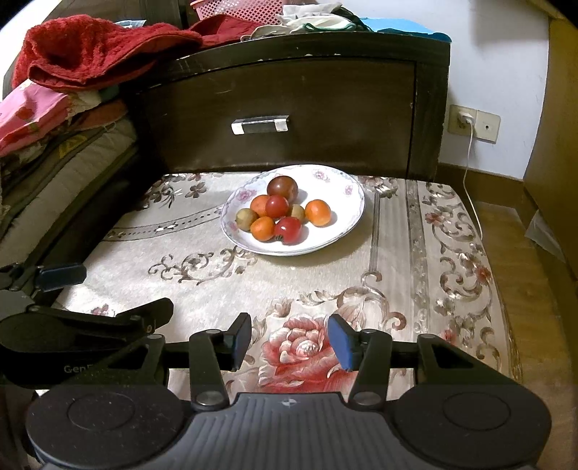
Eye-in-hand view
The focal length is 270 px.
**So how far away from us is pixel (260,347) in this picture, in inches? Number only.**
9.2

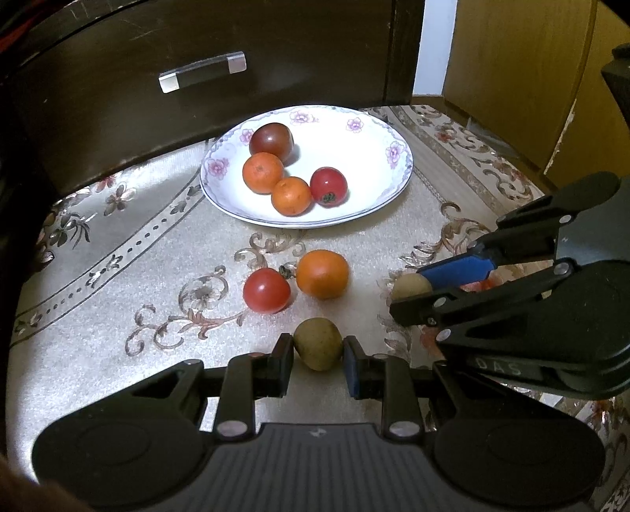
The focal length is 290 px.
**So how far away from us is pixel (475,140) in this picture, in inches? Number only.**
12.0

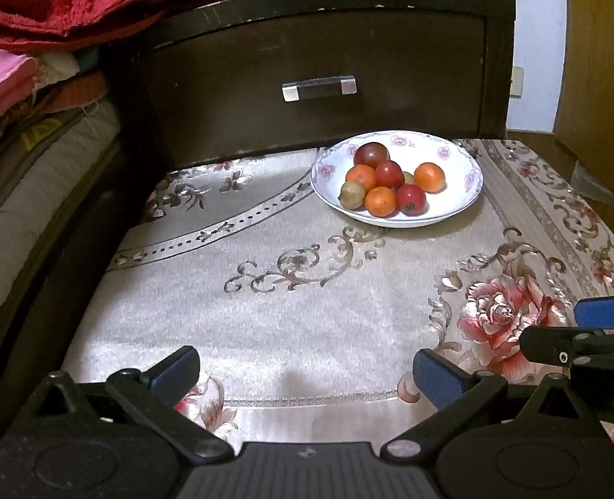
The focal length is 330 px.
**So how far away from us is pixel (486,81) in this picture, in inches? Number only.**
14.0

